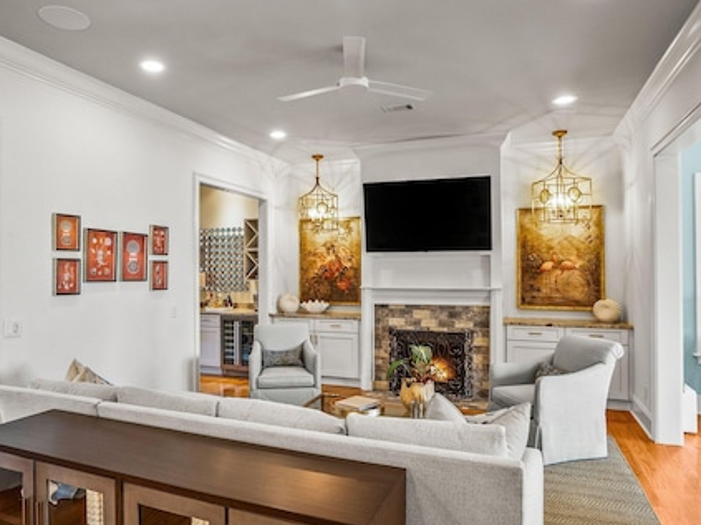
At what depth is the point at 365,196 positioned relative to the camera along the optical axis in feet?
20.3

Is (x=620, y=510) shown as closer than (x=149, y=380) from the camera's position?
Yes

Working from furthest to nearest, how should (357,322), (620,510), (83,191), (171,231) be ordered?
(357,322) > (171,231) > (83,191) > (620,510)

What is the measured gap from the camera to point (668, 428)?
14.2ft

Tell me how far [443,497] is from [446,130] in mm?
4277

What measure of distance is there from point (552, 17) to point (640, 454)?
3165 millimetres

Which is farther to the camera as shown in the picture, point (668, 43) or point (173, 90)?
point (173, 90)

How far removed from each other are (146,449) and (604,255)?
5.25m

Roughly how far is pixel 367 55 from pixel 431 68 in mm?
545

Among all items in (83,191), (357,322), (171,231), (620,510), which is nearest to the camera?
(620,510)

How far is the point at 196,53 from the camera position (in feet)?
11.5

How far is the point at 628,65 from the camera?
12.8 ft

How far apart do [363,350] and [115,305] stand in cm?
305

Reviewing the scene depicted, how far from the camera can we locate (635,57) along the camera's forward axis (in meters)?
3.75

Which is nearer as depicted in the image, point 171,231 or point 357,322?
point 171,231

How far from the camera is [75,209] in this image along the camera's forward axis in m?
3.79

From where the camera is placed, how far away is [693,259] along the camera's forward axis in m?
5.28

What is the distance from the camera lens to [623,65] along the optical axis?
3900mm

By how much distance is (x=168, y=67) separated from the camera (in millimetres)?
3711

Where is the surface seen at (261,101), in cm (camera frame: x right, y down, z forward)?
(-76, -134, 448)

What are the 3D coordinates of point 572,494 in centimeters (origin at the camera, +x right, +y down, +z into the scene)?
(136, 144, 335)

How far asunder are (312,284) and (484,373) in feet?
7.83

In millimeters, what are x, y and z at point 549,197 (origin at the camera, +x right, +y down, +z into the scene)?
(2125, -687, 5982)
